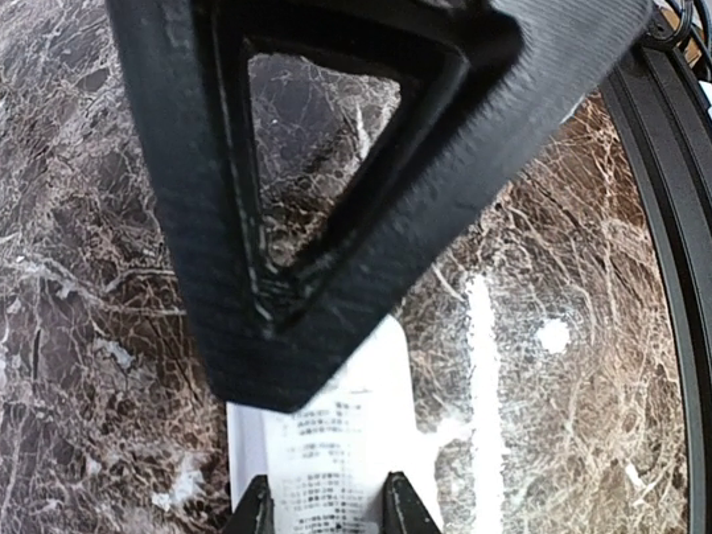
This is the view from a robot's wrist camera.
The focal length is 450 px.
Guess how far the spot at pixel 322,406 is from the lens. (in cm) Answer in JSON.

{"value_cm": 9.6}

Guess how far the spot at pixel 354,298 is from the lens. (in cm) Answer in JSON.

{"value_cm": 6.6}

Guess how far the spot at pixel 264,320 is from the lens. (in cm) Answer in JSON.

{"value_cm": 6.8}

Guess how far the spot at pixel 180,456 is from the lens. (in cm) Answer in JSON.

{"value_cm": 11.7}

